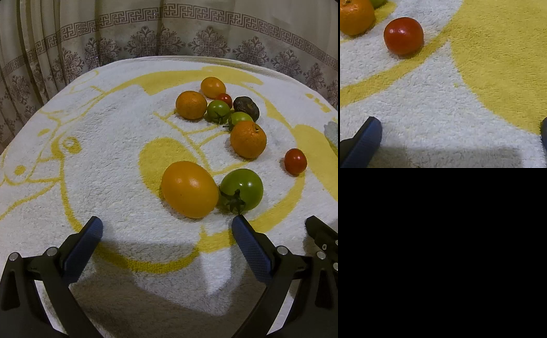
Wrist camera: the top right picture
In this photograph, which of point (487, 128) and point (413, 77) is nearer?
point (487, 128)

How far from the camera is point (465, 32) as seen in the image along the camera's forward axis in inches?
6.02

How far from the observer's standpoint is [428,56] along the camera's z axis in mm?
144

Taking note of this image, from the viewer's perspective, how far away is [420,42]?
13.8cm

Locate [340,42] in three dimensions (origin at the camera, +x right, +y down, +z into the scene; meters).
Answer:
(-0.096, -0.036, 0.163)

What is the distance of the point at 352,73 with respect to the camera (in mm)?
143

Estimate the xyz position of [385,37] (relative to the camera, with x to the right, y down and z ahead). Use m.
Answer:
(-0.043, -0.033, 0.137)

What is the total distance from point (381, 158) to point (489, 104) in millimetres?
74

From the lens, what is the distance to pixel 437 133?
11.4 centimetres

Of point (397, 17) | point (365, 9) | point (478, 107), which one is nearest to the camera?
point (478, 107)

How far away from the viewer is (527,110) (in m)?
0.11

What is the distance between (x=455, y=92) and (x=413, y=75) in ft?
0.10

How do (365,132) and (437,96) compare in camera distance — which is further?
(437,96)

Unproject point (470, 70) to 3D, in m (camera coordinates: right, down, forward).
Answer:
(0.019, -0.009, 0.134)

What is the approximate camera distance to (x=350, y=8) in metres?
0.14

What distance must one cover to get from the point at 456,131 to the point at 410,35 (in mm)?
71

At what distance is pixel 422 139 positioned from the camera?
113mm

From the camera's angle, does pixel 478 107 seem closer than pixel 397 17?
Yes

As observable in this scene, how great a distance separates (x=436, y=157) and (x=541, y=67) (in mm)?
93

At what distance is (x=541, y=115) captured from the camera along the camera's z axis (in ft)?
0.36

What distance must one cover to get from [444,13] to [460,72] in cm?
6.6

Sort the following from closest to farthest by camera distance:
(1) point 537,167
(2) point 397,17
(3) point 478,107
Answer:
1. (1) point 537,167
2. (3) point 478,107
3. (2) point 397,17

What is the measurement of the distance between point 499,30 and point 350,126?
13.3cm
